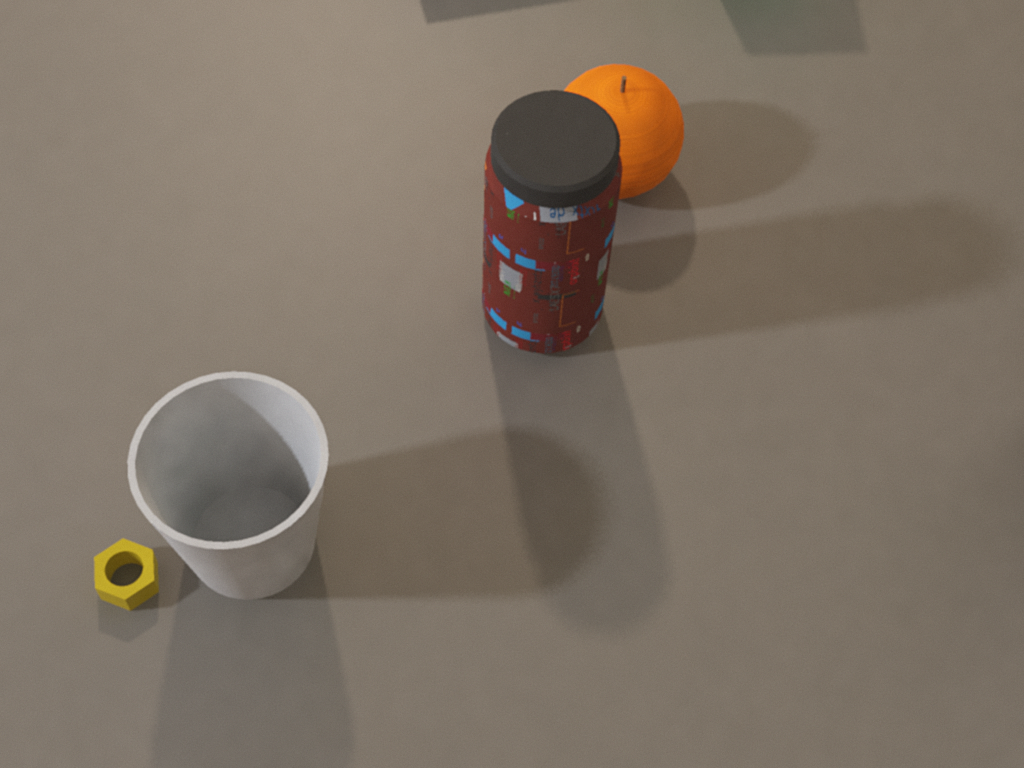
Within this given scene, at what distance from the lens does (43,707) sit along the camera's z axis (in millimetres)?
676

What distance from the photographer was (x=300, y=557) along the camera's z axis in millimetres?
684

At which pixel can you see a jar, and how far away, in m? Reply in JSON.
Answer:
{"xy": [549, 219], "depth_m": 0.670}

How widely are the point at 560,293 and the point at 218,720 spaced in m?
0.242

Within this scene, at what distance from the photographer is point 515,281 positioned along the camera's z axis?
71.7cm

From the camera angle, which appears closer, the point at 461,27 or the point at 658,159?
the point at 658,159

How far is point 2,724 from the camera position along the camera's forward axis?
0.672 metres

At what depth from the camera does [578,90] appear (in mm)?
781

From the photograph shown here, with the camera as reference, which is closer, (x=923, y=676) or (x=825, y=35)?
(x=923, y=676)

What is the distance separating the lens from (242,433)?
694 millimetres

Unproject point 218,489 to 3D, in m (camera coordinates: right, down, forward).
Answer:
(-0.134, 0.048, 0.719)

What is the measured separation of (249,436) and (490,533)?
119mm

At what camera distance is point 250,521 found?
2.354ft

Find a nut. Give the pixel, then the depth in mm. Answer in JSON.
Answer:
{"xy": [118, 559], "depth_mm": 703}

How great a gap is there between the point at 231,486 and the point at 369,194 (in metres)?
0.182

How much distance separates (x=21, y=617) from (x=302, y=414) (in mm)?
161

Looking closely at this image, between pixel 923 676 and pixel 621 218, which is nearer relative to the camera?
pixel 923 676

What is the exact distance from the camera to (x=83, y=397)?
75.2 centimetres

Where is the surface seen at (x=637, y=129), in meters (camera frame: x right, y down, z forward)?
(0.061, -0.124, 0.769)
